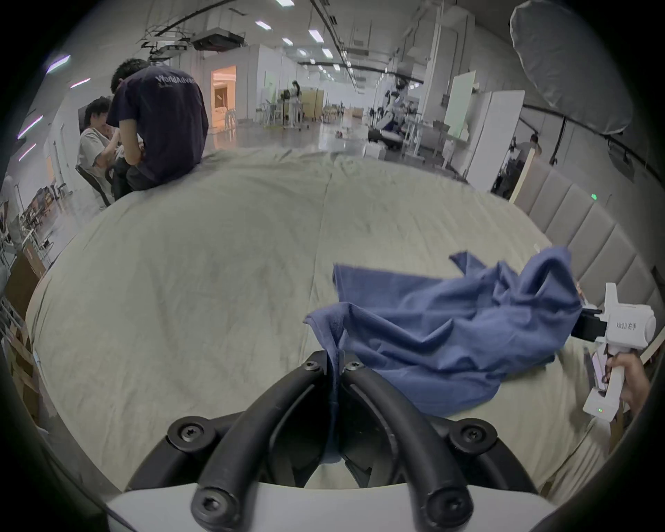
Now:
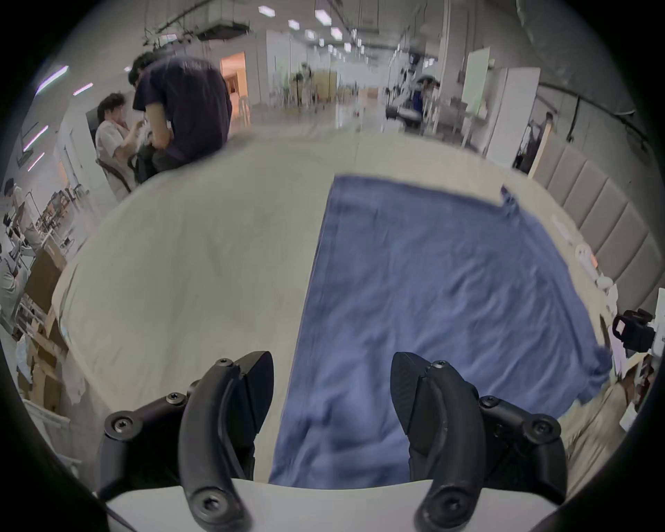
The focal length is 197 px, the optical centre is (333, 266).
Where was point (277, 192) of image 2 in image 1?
[238, 226]
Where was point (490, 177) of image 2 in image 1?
[473, 203]
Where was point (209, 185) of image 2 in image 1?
[173, 212]
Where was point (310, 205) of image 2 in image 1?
[270, 246]
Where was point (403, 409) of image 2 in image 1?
on the gripper
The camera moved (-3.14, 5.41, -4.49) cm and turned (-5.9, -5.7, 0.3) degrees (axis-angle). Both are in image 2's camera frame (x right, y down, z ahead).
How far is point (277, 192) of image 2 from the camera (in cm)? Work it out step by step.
Same point in image 1: (238, 226)
Lens distortion: too large to triangulate
Estimated depth: about 43.7 cm
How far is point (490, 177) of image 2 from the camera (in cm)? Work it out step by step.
Same point in image 1: (473, 203)
Lens distortion: too large to triangulate
Estimated depth: about 65.9 cm
